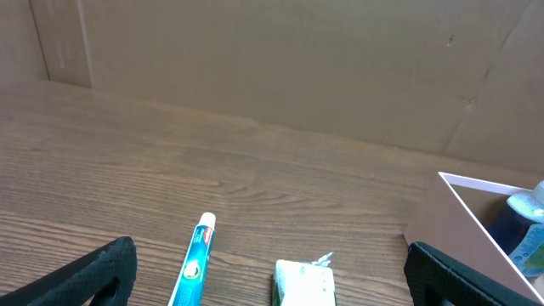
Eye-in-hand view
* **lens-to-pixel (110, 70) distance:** 590 millimeters
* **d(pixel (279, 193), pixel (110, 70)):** 469 millimeters
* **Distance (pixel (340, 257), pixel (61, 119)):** 506 millimeters
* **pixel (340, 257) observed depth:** 322 millimeters
